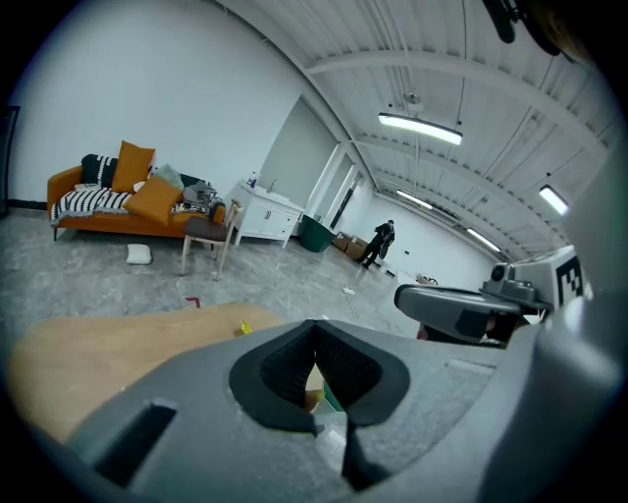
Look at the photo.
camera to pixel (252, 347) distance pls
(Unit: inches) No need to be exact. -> 3
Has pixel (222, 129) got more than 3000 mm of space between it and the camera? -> no
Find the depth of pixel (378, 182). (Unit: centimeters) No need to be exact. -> 491
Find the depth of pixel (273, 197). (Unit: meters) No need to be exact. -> 1.96
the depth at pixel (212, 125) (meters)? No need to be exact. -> 1.25
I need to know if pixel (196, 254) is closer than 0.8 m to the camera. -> no
